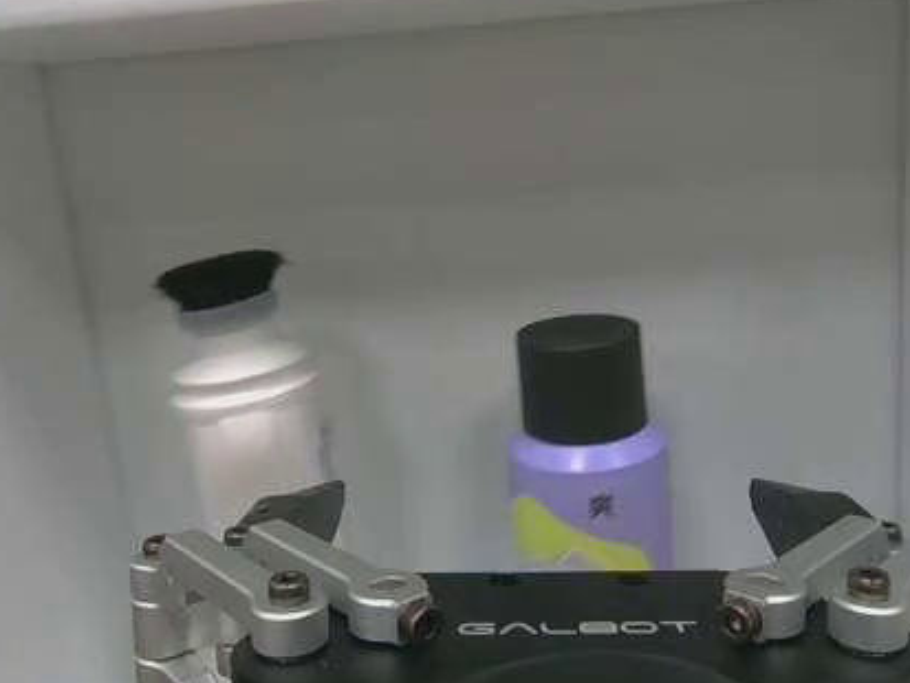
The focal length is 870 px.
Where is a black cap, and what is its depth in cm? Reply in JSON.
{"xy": [580, 362], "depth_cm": 21.4}
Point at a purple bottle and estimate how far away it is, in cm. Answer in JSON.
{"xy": [591, 494], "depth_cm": 21.8}
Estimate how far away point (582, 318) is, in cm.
23.6
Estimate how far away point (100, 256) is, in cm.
27.7
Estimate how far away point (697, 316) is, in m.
0.28
